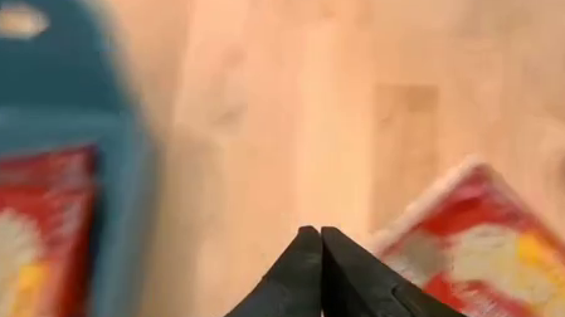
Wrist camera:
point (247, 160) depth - 28 cm
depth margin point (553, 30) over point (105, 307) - 12 cm
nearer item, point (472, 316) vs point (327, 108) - point (472, 316)
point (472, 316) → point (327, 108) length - 16 cm
